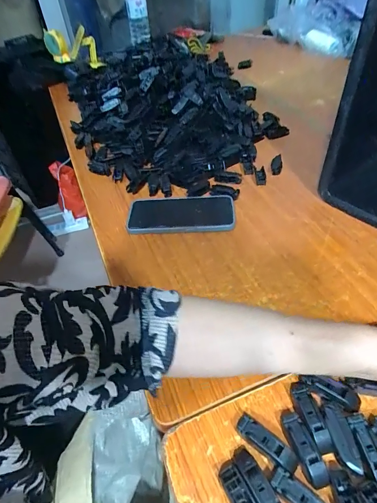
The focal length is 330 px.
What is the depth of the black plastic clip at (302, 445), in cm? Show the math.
Endpoints: (285, 411), (323, 487)
True size ≈ 7.3 cm
Apparent size = √((323 - 285)² + (487 - 411)²) = 85 px
Depth = focal length · true size / apparent size = 330 · 7.3 / 85 = 28.3 cm
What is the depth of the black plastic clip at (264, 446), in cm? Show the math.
Endpoints: (238, 419), (297, 468)
True size ≈ 6.6 cm
Apparent size = √((297 - 238)² + (468 - 419)²) = 77 px
Depth = focal length · true size / apparent size = 330 · 6.6 / 77 = 28.3 cm
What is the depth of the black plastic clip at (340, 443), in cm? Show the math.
Endpoints: (329, 403), (355, 473)
True size ≈ 6.4 cm
Apparent size = √((355 - 329)² + (473 - 403)²) = 75 px
Depth = focal length · true size / apparent size = 330 · 6.4 / 75 = 28.2 cm
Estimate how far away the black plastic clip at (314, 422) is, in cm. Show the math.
Endpoints: (293, 382), (329, 453)
True size ≈ 7.2 cm
Apparent size = √((329 - 293)² + (453 - 382)²) = 80 px
Depth = focal length · true size / apparent size = 330 · 7.2 / 80 = 29.7 cm
